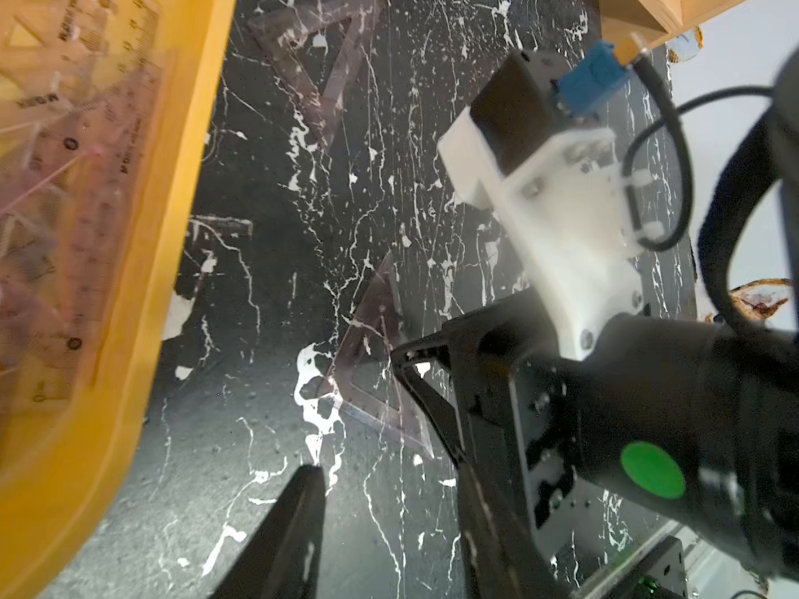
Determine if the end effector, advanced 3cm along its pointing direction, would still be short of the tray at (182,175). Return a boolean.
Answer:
True
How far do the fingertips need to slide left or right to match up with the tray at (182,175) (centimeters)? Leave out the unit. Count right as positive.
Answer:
-5.9
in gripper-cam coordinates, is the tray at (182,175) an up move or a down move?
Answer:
up
